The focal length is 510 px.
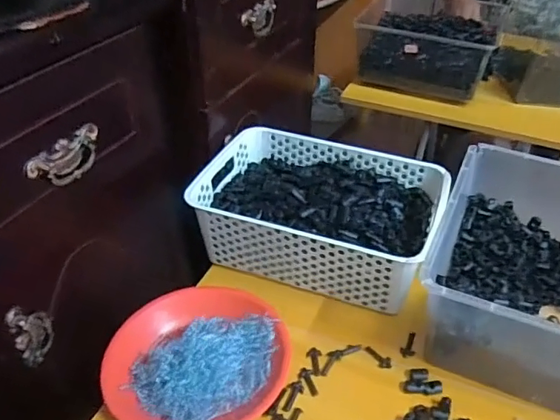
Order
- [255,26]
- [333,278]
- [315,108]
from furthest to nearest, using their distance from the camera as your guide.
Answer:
1. [315,108]
2. [255,26]
3. [333,278]

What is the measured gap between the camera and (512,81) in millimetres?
1152

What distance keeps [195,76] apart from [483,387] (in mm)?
507

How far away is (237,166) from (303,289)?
0.213 meters

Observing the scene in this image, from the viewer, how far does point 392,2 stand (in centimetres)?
186.8

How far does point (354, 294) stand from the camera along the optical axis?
624 mm

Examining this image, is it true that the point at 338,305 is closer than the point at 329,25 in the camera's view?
Yes

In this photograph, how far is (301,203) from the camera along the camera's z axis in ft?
2.166

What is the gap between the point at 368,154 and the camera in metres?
0.724

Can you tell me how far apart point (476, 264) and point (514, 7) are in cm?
112.6

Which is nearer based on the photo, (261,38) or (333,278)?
(333,278)

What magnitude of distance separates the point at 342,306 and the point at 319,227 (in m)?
0.108

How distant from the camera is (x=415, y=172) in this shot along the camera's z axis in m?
0.706

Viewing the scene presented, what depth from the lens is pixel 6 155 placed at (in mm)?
485

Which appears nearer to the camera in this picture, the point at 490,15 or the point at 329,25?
the point at 490,15

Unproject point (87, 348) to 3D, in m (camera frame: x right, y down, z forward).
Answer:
(-0.231, 0.168, 0.635)

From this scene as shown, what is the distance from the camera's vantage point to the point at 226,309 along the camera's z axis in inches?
23.56

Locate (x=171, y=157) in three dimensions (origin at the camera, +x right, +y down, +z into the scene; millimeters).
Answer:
(-151, -74, 728)

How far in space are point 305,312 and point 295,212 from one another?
0.128 m

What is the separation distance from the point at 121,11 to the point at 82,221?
0.237 metres

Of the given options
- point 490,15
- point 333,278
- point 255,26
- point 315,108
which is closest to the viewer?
point 333,278

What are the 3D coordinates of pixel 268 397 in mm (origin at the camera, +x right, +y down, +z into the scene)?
(-11, 197, 537)

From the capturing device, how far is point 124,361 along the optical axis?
1.848 ft
